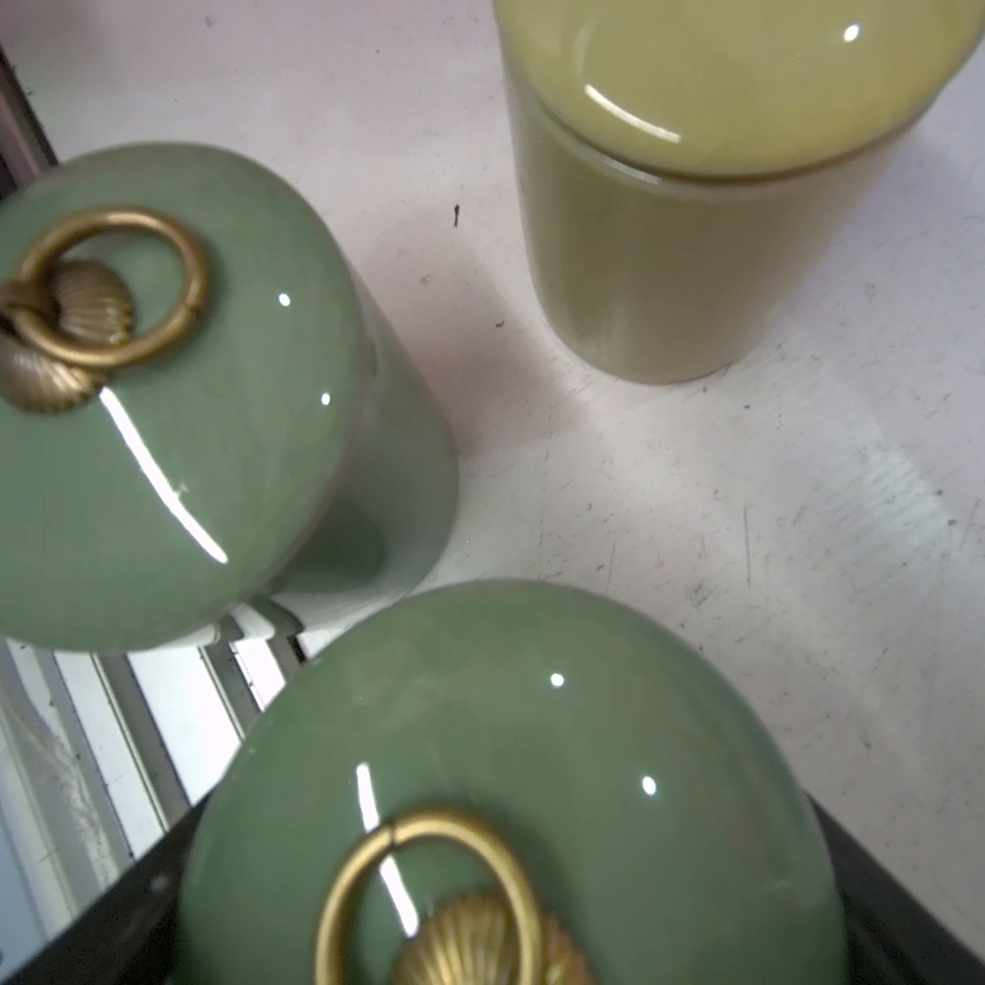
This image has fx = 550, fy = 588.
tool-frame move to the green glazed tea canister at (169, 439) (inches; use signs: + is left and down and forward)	(1.9, -2.4, 0.3)
